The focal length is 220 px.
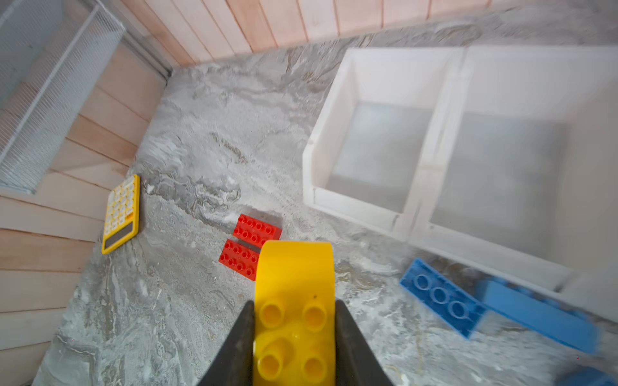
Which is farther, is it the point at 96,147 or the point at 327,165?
the point at 96,147

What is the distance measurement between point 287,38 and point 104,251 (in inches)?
20.90

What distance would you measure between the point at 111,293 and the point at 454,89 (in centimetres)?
57.2

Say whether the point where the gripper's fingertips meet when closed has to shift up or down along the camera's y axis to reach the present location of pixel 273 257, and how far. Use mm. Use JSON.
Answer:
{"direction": "up", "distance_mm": 23}

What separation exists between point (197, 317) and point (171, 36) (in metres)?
0.580

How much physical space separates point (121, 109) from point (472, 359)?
0.765m

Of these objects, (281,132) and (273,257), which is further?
(281,132)

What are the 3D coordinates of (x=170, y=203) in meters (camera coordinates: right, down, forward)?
(-0.231, 0.025, 0.404)

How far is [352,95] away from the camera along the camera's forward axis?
0.961 ft

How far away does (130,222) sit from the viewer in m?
0.405

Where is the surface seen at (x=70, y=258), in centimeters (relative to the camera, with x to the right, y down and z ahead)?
(-50.0, 14.6, 48.2)

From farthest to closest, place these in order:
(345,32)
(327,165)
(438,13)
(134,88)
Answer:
(134,88), (345,32), (438,13), (327,165)

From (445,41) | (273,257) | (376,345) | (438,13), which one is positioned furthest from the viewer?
(438,13)

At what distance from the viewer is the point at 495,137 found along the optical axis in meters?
0.241

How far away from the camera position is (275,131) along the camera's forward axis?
368mm

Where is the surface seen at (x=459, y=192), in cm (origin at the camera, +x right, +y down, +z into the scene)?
(18.2, 0.3, 23.6)

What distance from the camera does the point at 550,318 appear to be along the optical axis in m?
0.164

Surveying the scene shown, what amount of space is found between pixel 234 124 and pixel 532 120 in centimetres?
41.4

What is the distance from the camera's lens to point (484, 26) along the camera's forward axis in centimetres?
29.3

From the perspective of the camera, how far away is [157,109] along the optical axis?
1.749 feet

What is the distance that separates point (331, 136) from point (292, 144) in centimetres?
9.4

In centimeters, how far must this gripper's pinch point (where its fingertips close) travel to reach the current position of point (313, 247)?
2.8

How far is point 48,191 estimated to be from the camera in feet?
1.449

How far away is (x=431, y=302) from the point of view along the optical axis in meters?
0.202

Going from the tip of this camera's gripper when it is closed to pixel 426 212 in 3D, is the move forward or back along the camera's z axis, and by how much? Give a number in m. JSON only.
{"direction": "forward", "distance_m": 0.096}

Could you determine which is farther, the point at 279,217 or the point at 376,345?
the point at 279,217

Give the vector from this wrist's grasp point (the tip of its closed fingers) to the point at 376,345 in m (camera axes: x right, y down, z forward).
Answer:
(0.086, 0.101, 0.127)
